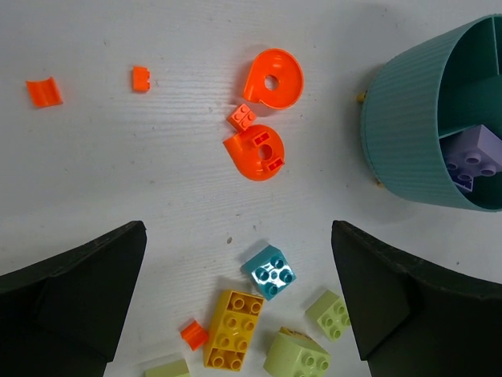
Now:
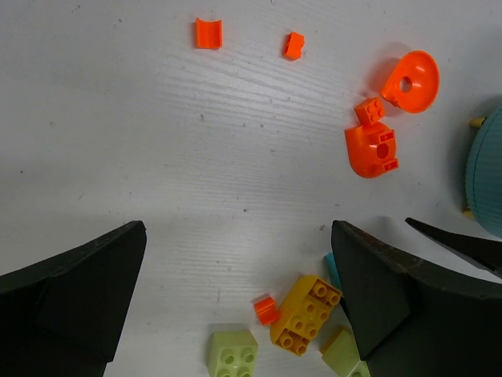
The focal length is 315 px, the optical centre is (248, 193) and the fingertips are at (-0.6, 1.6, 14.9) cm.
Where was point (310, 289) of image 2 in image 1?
[228, 304]
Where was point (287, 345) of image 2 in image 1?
[219, 364]
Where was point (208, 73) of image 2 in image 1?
[58, 128]
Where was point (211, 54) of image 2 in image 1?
[55, 109]
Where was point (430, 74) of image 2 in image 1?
[289, 67]
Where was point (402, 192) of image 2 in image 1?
[305, 184]
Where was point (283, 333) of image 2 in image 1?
[212, 353]
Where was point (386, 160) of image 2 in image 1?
[272, 160]
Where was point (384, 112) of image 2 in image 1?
[254, 115]
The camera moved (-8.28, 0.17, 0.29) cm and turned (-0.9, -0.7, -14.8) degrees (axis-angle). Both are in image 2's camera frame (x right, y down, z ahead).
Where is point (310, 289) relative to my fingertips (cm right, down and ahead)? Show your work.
Match in image 1: (228, 304)
Lens distortion: small
Corrected for the turn = (228, 304) rotated by (0.9, 0.7, 14.8) degrees = (205, 290)
Disparity in x = 205 - 310 = -105 px
Pixels from centre = 205 - 248 = -43 px
Depth = (focal length · move right - pixels from centre · move ahead) / disparity = (315 · (-8.28) - (-43) · 0.29) / (-105) = (-2608.2 - (-12.47)) / (-105) = -2595.73 / (-105) = 24.7 cm
Right of the camera = (x - centre x) · depth / focal length = (310 - 248) · 24.7 / 315 = 4.9 cm
Down from the camera = (y - centre y) · depth / focal length = (289 - 193) · 24.7 / 315 = 7.5 cm
From the fingertips = (right, down, depth) - fingertips = (4.9, 7.5, 24.7) - (-0.6, 1.6, 14.9) = (5.5, 5.9, 9.8) cm
Between the fingers? no
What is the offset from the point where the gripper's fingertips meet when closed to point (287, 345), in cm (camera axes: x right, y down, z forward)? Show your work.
Match in image 1: (219, 364)
Lens distortion: small
Corrected for the turn = (219, 364) rotated by (0.9, 0.7, 14.8) degrees = (181, 345)
Disparity in x = 181 - 287 = -106 px
Pixels from centre = 181 - 248 = -67 px
Depth = (focal length · move right - pixels from centre · move ahead) / disparity = (315 · (-8.28) - (-67) · 0.29) / (-106) = (-2608.2 - (-19.43)) / (-106) = -2588.77 / (-106) = 24.4 cm
Right of the camera = (x - centre x) · depth / focal length = (287 - 248) · 24.4 / 315 = 3.0 cm
Down from the camera = (y - centre y) · depth / focal length = (345 - 193) · 24.4 / 315 = 11.8 cm
From the fingertips = (right, down, depth) - fingertips = (3.0, 11.8, 24.4) - (-0.6, 1.6, 14.9) = (3.6, 10.2, 9.5) cm
Between the fingers? no
